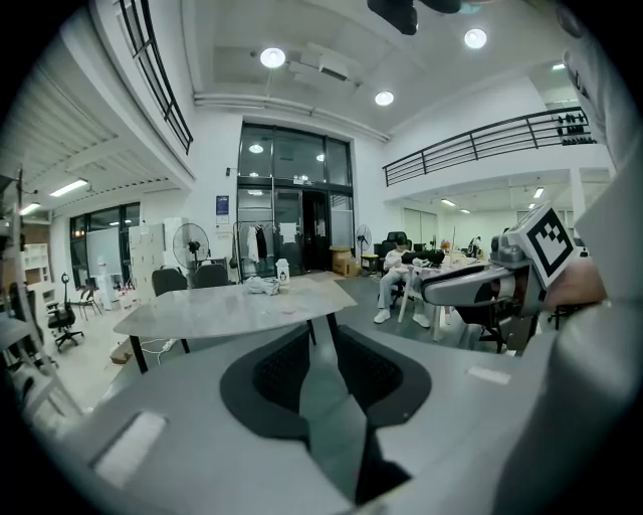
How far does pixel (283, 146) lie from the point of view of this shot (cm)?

380.5 centimetres

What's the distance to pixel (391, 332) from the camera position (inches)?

58.2 inches

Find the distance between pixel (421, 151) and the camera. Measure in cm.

349.7 centimetres

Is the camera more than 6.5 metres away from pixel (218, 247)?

nope

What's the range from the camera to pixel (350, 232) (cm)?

493.4 centimetres

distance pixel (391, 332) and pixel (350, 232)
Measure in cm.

379.2 centimetres

